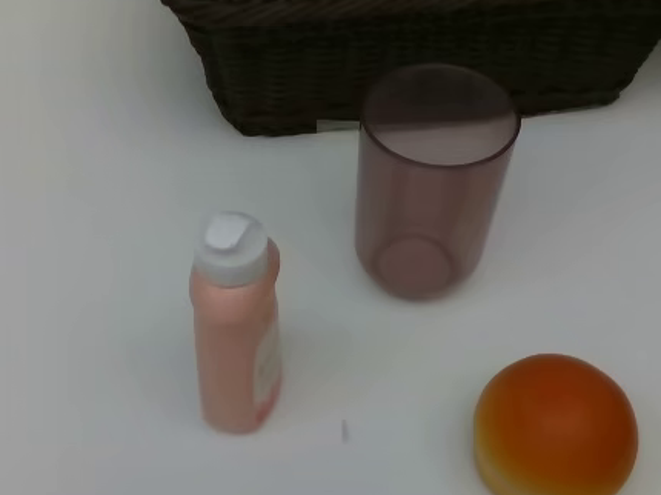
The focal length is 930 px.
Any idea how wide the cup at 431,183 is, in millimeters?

Maybe 64 mm.

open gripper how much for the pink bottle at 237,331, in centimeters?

My estimate is 3.3 cm.

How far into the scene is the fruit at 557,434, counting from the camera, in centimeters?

Around 36.9 cm.

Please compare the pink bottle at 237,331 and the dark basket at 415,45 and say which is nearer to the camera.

The pink bottle, it seems.

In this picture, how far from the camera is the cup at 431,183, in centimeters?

The cup at 431,183 sits about 38.6 cm away.

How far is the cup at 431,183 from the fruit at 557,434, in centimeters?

My estimate is 11.3 cm.

